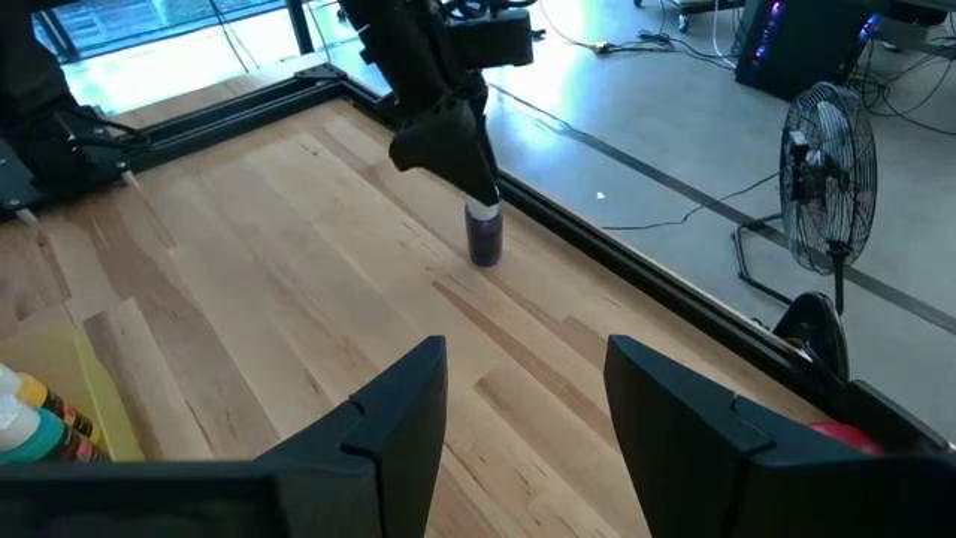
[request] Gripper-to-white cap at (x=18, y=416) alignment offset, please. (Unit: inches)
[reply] left: 10.8 / down: 4.6
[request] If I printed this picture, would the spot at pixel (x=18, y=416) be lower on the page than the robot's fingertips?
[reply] yes
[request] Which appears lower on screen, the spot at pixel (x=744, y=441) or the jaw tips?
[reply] the spot at pixel (x=744, y=441)
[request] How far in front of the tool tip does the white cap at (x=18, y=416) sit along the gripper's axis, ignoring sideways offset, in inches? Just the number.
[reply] 5.0
